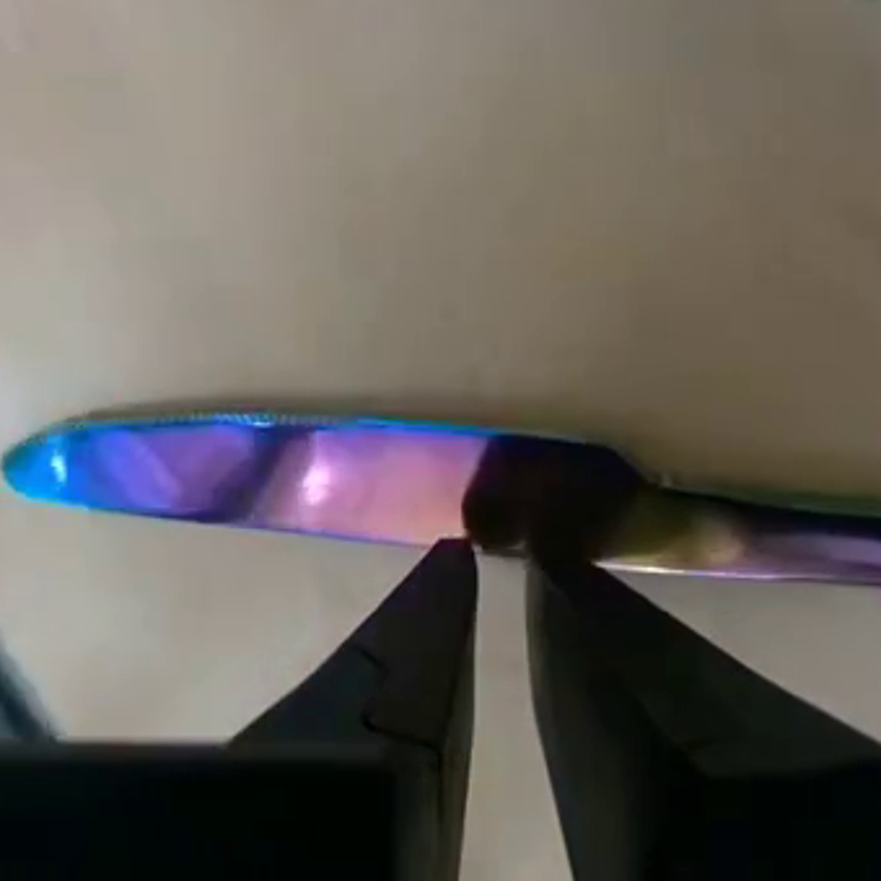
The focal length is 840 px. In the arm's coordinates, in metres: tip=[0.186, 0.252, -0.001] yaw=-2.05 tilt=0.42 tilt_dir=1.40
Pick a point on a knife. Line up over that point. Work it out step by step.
Knife: at (340, 480)
Where the gripper would land: (518, 536)
Error right in the picture ≈ -0.024 m
Error up in the picture ≈ 0.005 m
Picture right, in the arm's axes = (cos(yaw), sin(yaw)) = (cos(-2.05), sin(-2.05)) = (-0.461, -0.887)
Picture up, in the arm's axes = (-sin(yaw), cos(yaw)) = (0.887, -0.461)
Move = error right × picture right + error up × picture up = -0.024 × (-0.461, -0.887) + 0.005 × (0.887, -0.461) = (0.015, 0.019) m
Goal = tip + move = (0.186, 0.252) + (0.015, 0.019) = (0.201, 0.271) m
Distance to move = √(0.015² + 0.019²) = 0.024 m
Already lined up (within 0.02 m)? 0.024 ≥ 0.02, so no
